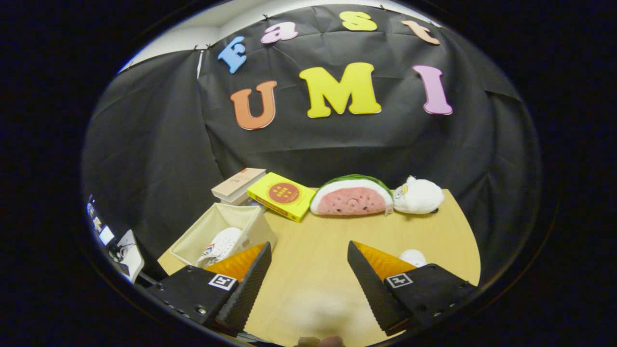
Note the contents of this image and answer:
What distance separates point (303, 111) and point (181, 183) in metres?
0.943

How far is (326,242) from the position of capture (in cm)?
42.6

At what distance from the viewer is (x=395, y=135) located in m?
0.635

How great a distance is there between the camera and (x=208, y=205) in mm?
943

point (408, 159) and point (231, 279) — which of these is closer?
point (231, 279)

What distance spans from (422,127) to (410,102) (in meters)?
0.152

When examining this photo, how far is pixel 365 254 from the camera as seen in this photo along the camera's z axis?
0.112m

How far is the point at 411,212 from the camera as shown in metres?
0.443

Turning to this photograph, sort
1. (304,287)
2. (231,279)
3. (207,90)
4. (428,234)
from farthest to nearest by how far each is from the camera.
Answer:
(207,90)
(428,234)
(304,287)
(231,279)

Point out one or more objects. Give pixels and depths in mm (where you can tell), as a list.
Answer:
- brown box (238, 185): 650 mm
- watermelon plush (351, 196): 503 mm
- storage box (208, 231): 388 mm
- white plush toy (419, 195): 431 mm
- shoe (221, 246)
- tabletop (318, 250): 399 mm

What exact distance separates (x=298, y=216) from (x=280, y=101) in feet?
2.203

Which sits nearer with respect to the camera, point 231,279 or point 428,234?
point 231,279

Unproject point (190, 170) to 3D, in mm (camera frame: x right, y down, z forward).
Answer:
(-839, -50, 818)

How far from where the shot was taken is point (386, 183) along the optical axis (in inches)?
29.75

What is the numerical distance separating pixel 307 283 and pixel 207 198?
1.005 metres

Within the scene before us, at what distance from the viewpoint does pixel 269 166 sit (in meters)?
0.920

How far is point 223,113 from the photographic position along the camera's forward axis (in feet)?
2.808

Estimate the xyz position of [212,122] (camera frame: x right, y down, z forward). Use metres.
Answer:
(-0.723, -0.450, 0.876)
